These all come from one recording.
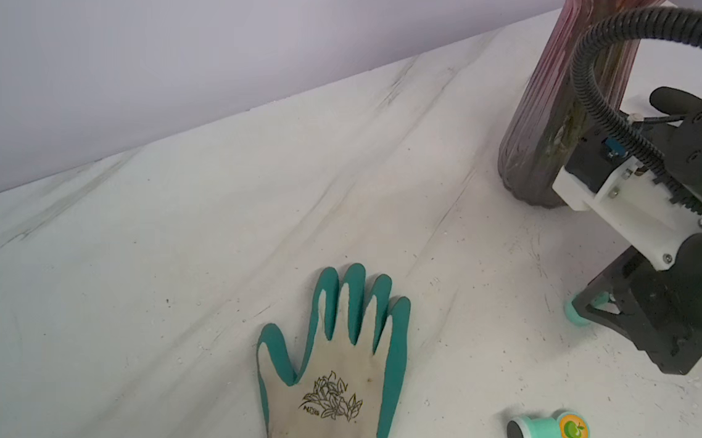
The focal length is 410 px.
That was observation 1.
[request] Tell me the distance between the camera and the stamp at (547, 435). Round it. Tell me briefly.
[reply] It's about 29 cm away.
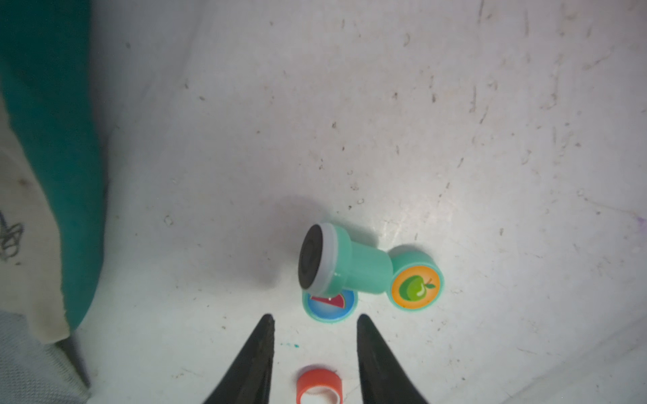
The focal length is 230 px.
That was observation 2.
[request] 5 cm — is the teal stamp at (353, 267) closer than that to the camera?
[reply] no
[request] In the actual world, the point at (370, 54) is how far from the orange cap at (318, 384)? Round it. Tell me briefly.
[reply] Approximately 15 cm.
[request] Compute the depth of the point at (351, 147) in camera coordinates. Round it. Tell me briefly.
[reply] I'd say 9 cm.
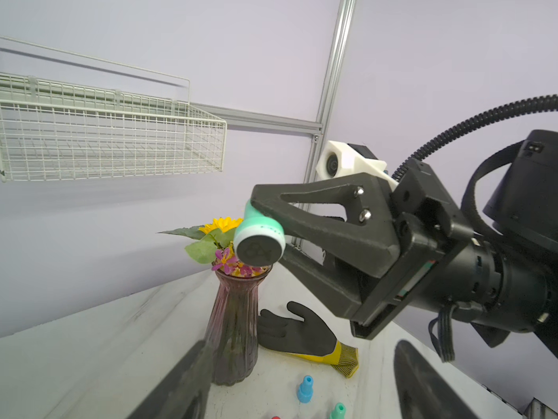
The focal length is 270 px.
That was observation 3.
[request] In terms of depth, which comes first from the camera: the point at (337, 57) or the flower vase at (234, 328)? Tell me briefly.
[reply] The flower vase at (234, 328) is the nearer one.
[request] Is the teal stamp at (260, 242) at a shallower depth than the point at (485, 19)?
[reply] yes
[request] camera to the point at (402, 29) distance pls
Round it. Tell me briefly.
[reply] Roughly 63 cm.
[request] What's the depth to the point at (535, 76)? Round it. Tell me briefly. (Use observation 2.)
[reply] Around 8 cm.
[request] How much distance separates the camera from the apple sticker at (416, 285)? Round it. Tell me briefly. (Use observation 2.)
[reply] Its depth is about 10 cm.
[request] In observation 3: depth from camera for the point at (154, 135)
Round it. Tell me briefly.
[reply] It's roughly 54 cm from the lens.
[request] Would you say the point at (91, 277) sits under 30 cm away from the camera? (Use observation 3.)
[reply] no
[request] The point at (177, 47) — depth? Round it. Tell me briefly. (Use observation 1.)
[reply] 51 cm.
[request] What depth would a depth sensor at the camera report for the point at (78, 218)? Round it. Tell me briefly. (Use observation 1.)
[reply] Depth: 48 cm.
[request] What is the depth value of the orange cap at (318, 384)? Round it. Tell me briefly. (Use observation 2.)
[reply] 12 cm from the camera.
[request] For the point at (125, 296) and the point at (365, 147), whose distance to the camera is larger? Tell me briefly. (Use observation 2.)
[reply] The more distant is the point at (125, 296).
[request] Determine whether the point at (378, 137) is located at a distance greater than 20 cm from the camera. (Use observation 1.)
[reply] yes
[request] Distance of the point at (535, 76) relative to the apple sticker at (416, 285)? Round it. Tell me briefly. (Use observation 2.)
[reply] Roughly 9 cm in a straight line.
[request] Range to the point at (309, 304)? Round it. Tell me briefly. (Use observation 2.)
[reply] Roughly 11 cm.
